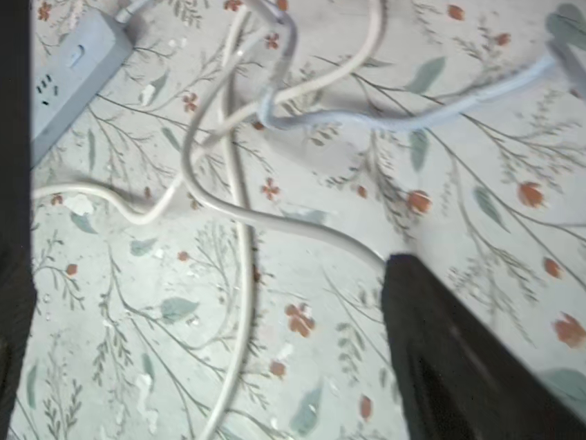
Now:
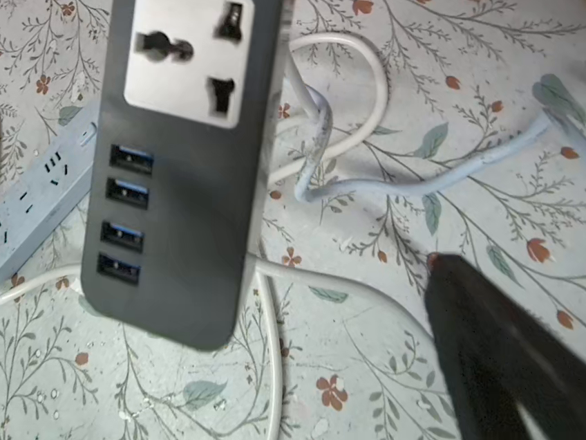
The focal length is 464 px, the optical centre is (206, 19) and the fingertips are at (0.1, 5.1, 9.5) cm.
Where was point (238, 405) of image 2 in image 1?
[209, 322]
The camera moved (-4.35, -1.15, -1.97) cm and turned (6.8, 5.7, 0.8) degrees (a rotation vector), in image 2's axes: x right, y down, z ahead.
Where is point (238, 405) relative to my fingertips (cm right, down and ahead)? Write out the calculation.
Match in image 1: (209, 322)
Lens distortion: small
With the camera's turn undone = (209, 322) rotated by (-6.8, -5.7, -0.8) degrees = (166, 409)
Shift in x = 166 - 238 = -72 px
Pixels from centre = 166 - 206 = -40 px
Depth = (focal length × move right - pixels from centre × move ahead) / shift = (464 × (-4.35) - (-40) × (-1.97)) / (-72) = (-2018.4 - 78.8) / (-72) = -2097.2 / (-72) = 29.1 cm
Right of the camera ≈ 2.0 cm
Down from the camera ≈ 22.6 cm
Offset = (right, down, depth) - fingertips = (2.0, 22.6, 29.1) - (0.1, 5.1, 9.5) = (1.9, 17.5, 19.6) cm
Is that point where the fingertips would close? no
